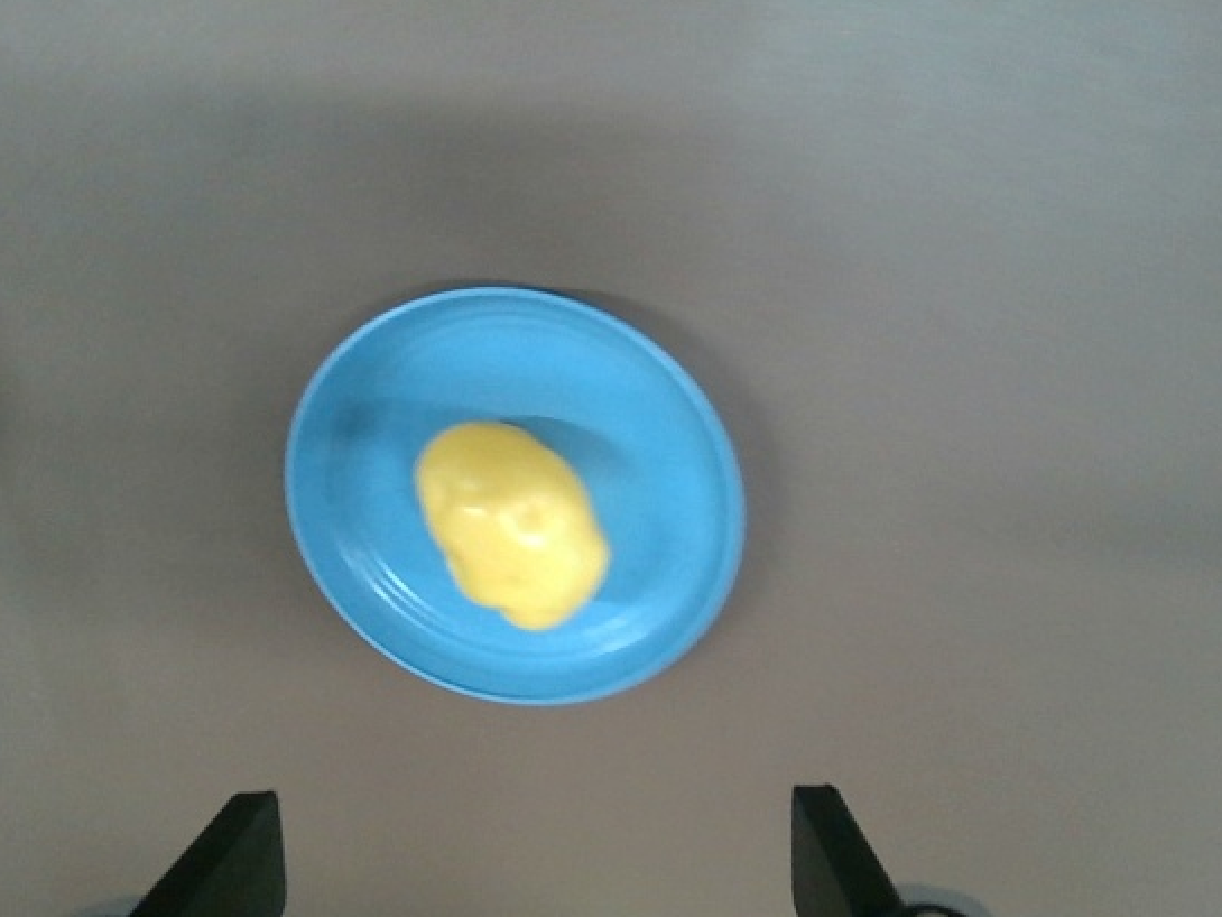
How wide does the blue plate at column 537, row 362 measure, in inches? Looks like 7.9 in.
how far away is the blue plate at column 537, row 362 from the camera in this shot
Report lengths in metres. The depth is 0.361 m.
